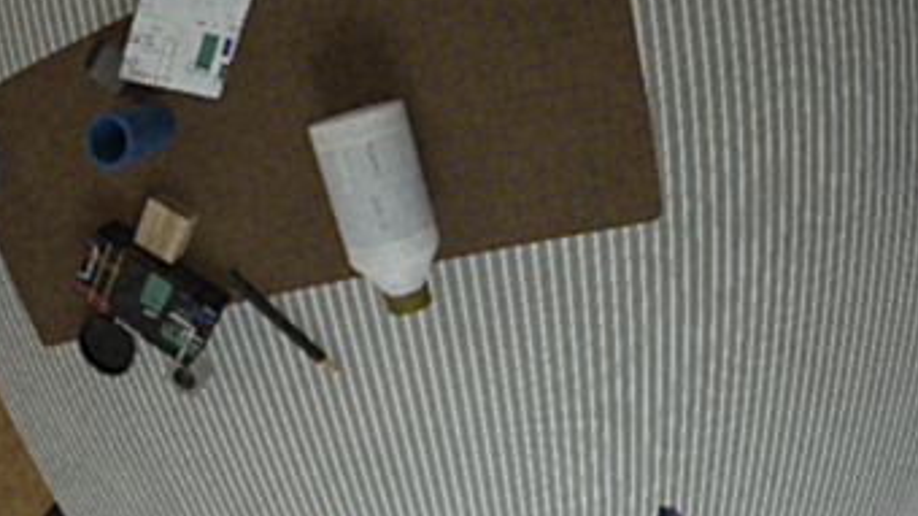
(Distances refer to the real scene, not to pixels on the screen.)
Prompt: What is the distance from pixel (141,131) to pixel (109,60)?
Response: 7.0 cm

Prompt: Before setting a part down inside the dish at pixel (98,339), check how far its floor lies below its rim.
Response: 0.7 cm

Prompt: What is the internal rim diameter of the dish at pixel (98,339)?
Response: 4.9 cm

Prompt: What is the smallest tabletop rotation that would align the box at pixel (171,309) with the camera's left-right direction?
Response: 35 deg

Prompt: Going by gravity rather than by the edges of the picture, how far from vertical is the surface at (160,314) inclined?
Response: 90 deg

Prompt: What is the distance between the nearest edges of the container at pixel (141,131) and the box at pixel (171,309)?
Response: 6.5 cm

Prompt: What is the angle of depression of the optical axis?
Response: 70 deg

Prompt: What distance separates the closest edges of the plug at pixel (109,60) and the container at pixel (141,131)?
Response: 1.5 cm

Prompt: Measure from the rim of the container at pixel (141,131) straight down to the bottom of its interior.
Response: 5.7 cm

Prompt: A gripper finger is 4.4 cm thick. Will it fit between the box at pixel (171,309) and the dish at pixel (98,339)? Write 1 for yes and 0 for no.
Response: 0

